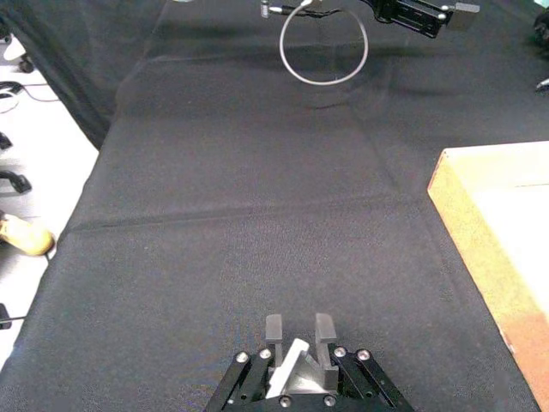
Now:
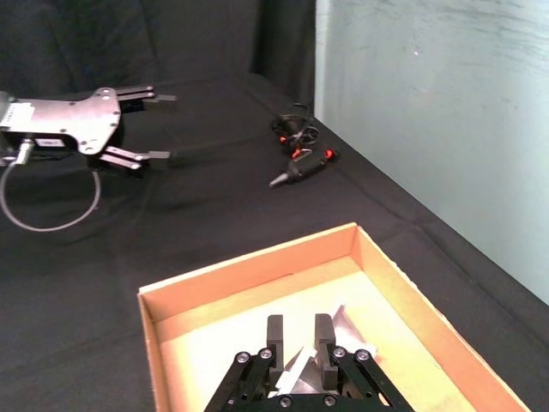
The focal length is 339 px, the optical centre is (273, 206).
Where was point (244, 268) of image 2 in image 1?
out of view
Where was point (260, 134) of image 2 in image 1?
[502, 35]
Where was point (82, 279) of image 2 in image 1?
[343, 141]
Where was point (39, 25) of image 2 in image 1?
out of view
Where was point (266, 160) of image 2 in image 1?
[517, 63]
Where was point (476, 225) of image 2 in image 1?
out of view
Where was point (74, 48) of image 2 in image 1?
out of view
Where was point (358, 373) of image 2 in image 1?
on the gripper
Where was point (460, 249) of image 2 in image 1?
out of view
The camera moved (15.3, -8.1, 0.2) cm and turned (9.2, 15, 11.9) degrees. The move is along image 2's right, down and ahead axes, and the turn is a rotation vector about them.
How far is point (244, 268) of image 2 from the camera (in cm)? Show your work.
Match in image 1: out of view, so can't triangulate
Depth by eye: about 29.3 cm
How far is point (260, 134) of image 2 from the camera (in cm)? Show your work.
Match in image 1: (502, 35)
Lens distortion: small
Without the rotation = (502, 35) rotated by (-9.2, -15, -11.9) degrees = (354, 86)
Parallax in x = 354 - 260 = 94 px
Pixels from centre = 354 - 273 = 81 px
Depth = (focal length * move right - pixels from centre * move ahead) / parallax = (339 * 15.3 - 81 * 0.2) / 94 = (5186.7 - 16.2) / 94 = 5170.5 / 94 = 55.0 cm
